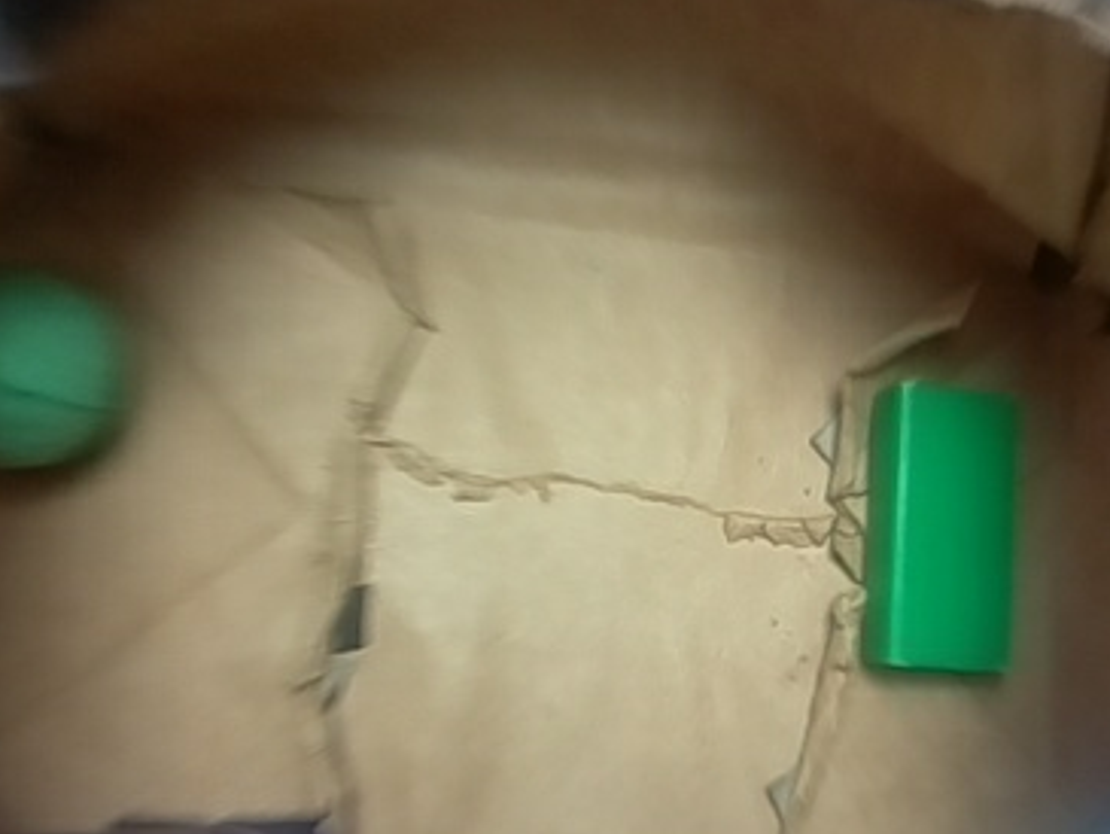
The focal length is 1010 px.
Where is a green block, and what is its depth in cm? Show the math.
Location: (941, 564)
Opposite edges: (937, 667), (946, 388)
Size in the image = √((946 - 937)² + (667 - 388)²) = 279 px
Real size ≈ 6.1 cm
Distance from the camera = focal length × real size / size in the image = 1010 × 6.1 / 279 = 22.1 cm
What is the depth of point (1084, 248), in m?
0.18
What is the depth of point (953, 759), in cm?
22.2
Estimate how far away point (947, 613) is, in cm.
21.3
